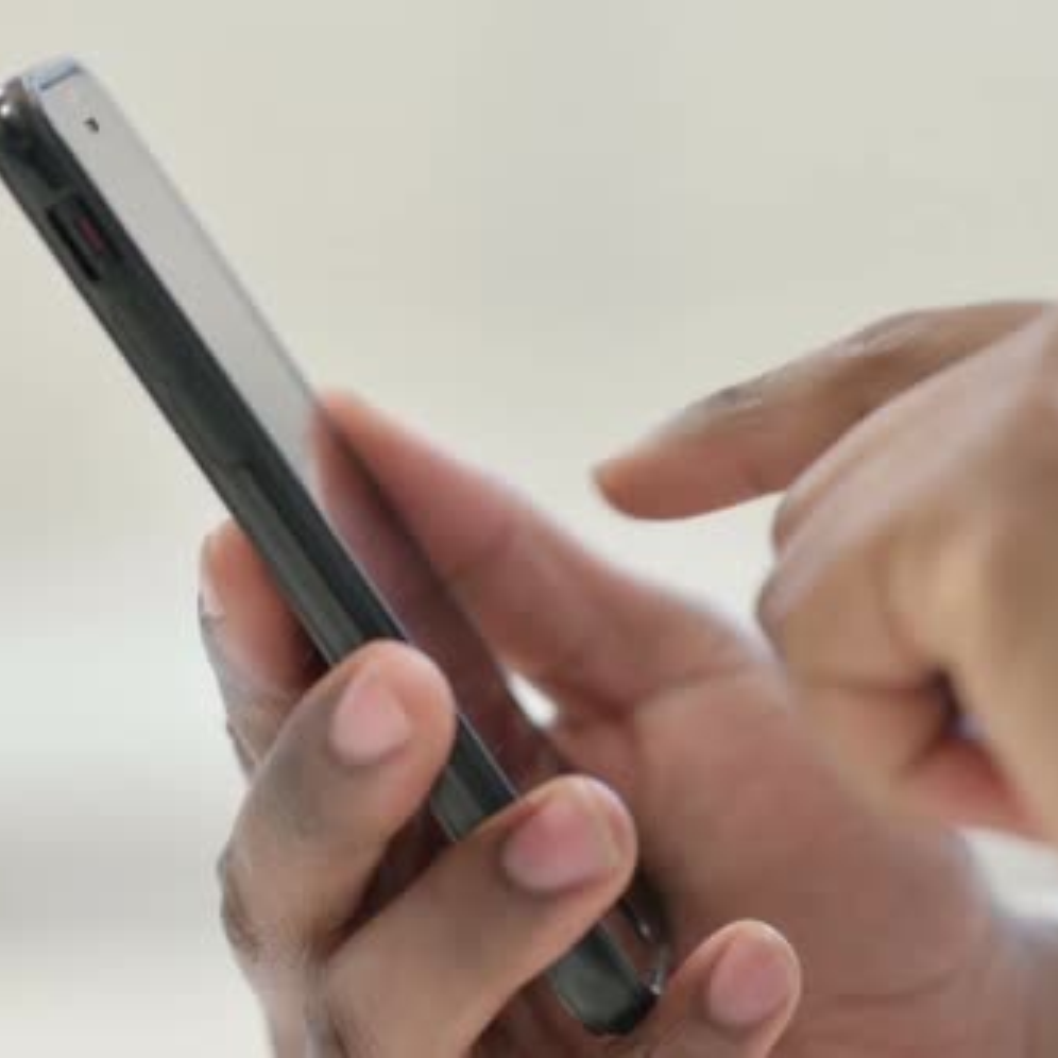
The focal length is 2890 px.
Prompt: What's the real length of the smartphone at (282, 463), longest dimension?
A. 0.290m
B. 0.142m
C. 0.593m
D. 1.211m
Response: B.

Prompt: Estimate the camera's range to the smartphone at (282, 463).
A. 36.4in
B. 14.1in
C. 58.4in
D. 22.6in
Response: B.

